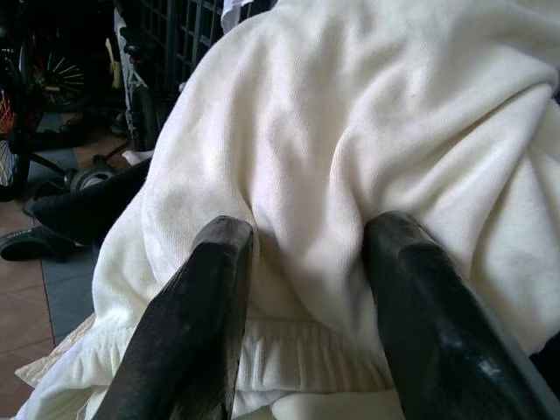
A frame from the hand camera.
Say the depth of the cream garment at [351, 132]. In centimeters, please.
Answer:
10cm
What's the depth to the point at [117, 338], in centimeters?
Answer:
13cm
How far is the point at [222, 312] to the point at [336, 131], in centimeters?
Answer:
7cm
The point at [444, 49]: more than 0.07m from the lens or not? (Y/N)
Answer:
Y
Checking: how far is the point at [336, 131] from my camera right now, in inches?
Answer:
4in
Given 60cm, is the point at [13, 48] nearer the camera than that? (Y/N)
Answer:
N
